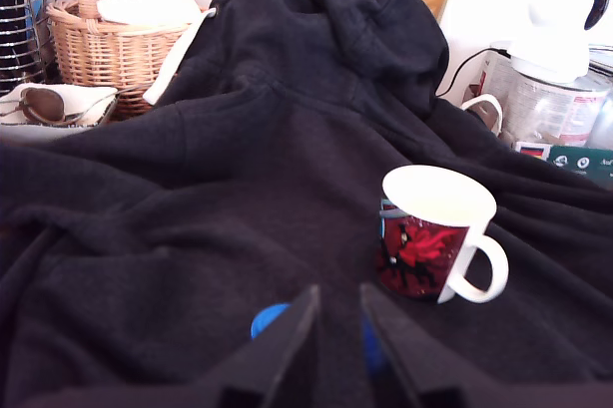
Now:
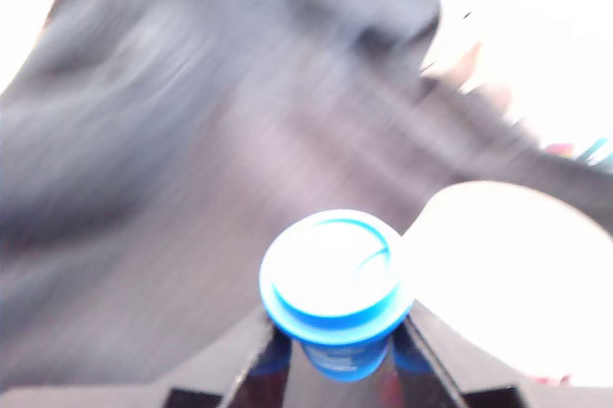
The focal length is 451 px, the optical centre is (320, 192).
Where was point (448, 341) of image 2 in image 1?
on the gripper
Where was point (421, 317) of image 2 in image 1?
on the gripper
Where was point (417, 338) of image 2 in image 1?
on the gripper
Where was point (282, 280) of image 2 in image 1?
moved
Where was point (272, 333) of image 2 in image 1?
on the gripper
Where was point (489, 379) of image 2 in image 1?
on the gripper
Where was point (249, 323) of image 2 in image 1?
on the gripper
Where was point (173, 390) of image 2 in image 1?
on the gripper
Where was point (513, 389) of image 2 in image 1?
on the gripper
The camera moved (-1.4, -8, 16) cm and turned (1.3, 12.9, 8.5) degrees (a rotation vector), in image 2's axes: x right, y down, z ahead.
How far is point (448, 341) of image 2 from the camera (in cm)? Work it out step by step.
Same point in image 1: it moves with the camera, so can't triangulate
Depth ≈ 9.4 cm
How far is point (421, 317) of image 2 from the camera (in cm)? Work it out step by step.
Same point in image 1: it moves with the camera, so can't triangulate
Depth ≈ 10.7 cm
